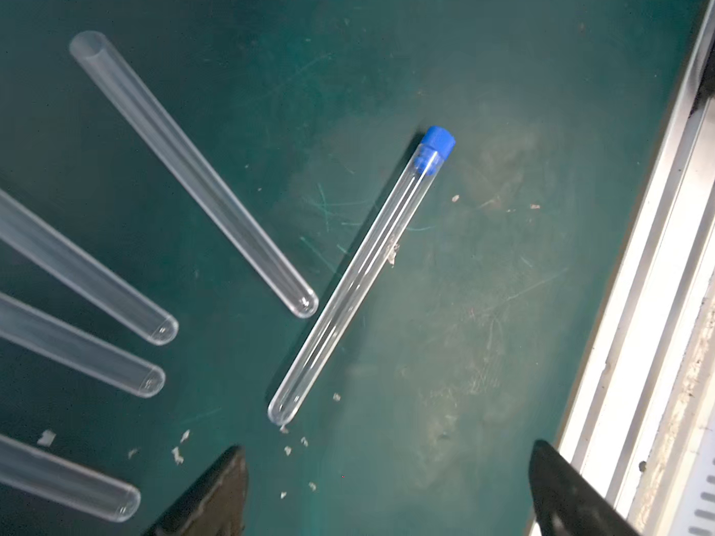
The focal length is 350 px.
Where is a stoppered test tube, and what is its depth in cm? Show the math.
Pixel: (436, 145)
Endpoints: (275, 424), (445, 130)
Size in pixels = √((445 − 275)² + (424 − 130)²) = 340 px
True size ≈ 16.8 cm
Distance = focal length × true size ÷ size in pixels = 350 × 16.8 ÷ 340 = 17.3 cm
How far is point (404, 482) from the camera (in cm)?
19.3
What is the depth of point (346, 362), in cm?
18.4
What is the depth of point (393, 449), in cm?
19.1
